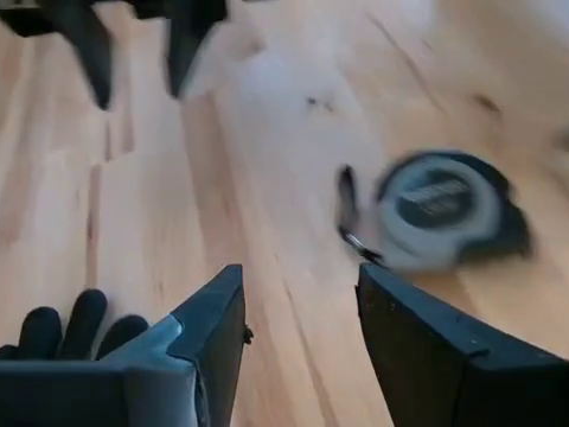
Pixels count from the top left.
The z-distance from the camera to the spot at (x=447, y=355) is 0.062m.
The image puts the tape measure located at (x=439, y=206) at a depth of 0.187m.
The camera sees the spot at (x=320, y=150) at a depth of 0.264m.
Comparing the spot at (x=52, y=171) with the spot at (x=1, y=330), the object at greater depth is the spot at (x=52, y=171).
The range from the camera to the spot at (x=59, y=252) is 0.274m.
